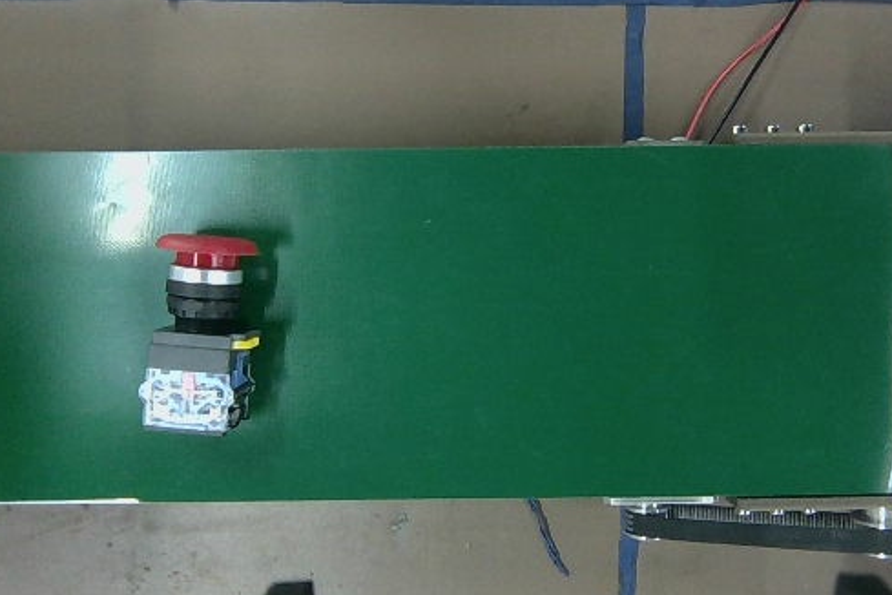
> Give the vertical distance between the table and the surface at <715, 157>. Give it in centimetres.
7.3 cm
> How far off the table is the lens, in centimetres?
43.2 cm
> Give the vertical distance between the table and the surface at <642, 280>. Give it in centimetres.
7.1 cm
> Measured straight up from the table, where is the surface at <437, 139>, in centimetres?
0.0 cm
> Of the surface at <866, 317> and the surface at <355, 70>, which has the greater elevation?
The surface at <866, 317>
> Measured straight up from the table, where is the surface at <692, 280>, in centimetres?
7.1 cm
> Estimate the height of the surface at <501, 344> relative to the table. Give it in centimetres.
7.1 cm
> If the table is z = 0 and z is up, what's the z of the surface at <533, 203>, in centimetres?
7.2 cm
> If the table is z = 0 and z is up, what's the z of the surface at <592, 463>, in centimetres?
7.3 cm
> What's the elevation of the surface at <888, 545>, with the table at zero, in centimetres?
7.4 cm
